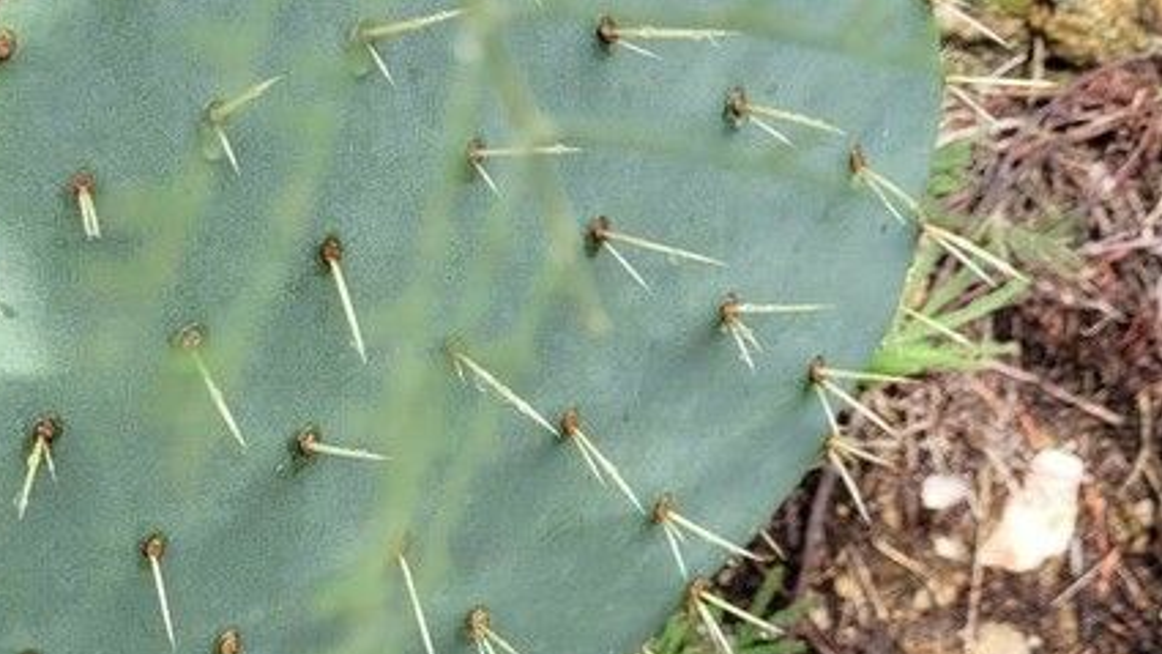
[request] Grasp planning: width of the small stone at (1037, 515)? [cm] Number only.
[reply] 1.6
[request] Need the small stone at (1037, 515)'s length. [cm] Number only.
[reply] 2.9
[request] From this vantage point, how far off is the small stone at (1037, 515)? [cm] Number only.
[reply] 60.4
